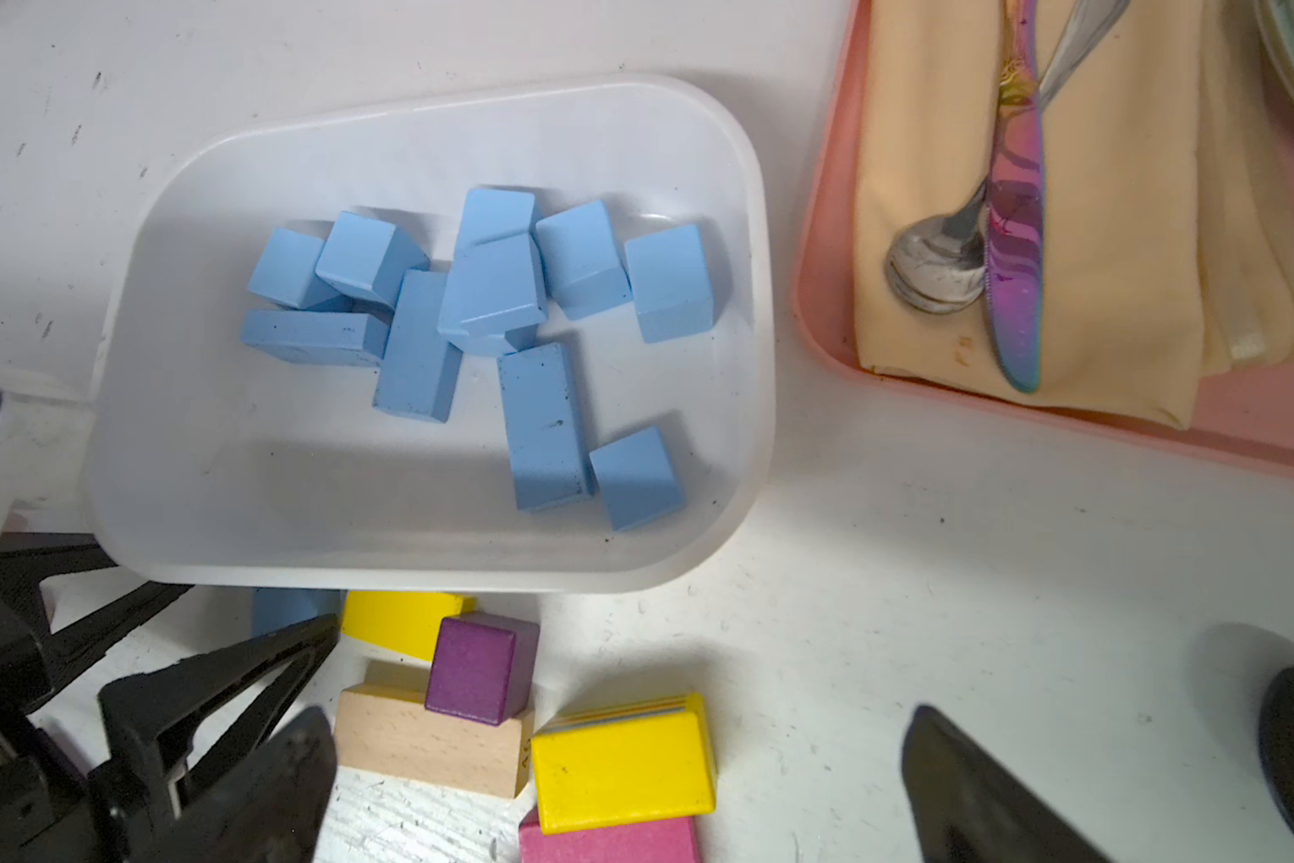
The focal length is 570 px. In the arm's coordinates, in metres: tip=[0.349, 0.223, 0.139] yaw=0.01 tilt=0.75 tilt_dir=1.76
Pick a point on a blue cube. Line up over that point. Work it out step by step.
Blue cube: at (665, 256)
Going straight down, the gripper lands at: (677, 652)
Error right in the image ~ 0.000 m
Error up in the image ~ 0.137 m
Image right, in the arm's axes = (cos(yaw), sin(yaw)) = (cos(0.01), sin(0.01)) = (1.000, 0.010)
Image up, in the arm's axes = (-sin(yaw), cos(yaw)) = (-0.010, 1.000)
Move = error right * image right + error up * image up = 0.000 * (1.000, 0.010) + 0.137 * (-0.010, 1.000) = (-0.001, 0.137) m
New position = tip + move = (0.349, 0.223) + (-0.001, 0.137) = (0.348, 0.360) m
Length of the move = sqrt((-0.001)**2 + 0.137**2) = 0.137 m
Lined up already (within 0.02 m)? 0.137 >= 0.02, so no
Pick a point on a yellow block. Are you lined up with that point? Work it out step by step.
Yellow block: at (626, 761)
Going straight down, the gripper lands at: (677, 652)
Error right in the image ~ -0.015 m
Error up in the image ~ -0.028 m
Image right, in the arm's axes = (cos(yaw), sin(yaw)) = (cos(0.01), sin(0.01)) = (1.000, 0.010)
Image up, in the arm's axes = (-sin(yaw), cos(yaw)) = (-0.010, 1.000)
Move = error right * image right + error up * image up = -0.015 * (1.000, 0.010) + (-0.028) * (-0.010, 1.000) = (-0.015, -0.028) m
New position = tip + move = (0.349, 0.223) + (-0.015, -0.028) = (0.334, 0.195) m
Length of the move = sqrt((-0.015)**2 + (-0.028)**2) = 0.032 m
Lined up (within 0.02 m)? 0.032 >= 0.02, so no
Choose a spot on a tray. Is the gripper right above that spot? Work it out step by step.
Tray: at (1263, 426)
Going straight down, the gripper lands at: (677, 652)
Error right in the image ~ 0.204 m
Error up in the image ~ 0.074 m
Image right, in the arm's axes = (cos(yaw), sin(yaw)) = (cos(0.01), sin(0.01)) = (1.000, 0.010)
Image up, in the arm's axes = (-sin(yaw), cos(yaw)) = (-0.010, 1.000)
Move = error right * image right + error up * image up = 0.204 * (1.000, 0.010) + 0.074 * (-0.010, 1.000) = (0.203, 0.076) m
New position = tip + move = (0.349, 0.223) + (0.203, 0.076) = (0.552, 0.299) m
Length of the move = sqrt(0.203**2 + 0.076**2) = 0.217 m
Lined up (within 0.02 m)? 0.217 >= 0.02, so no
